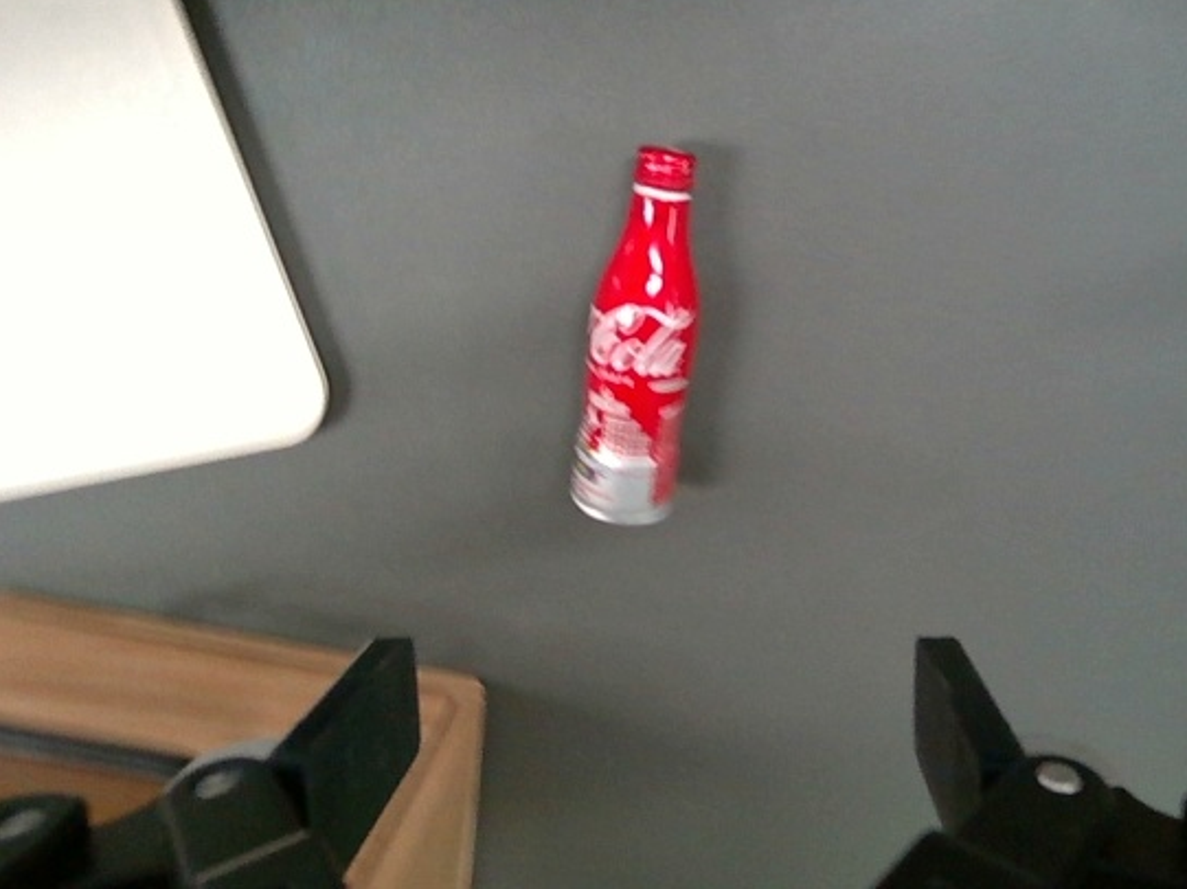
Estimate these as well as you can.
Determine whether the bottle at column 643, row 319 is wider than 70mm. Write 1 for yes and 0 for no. 0
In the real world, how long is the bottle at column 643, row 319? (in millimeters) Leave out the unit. 184
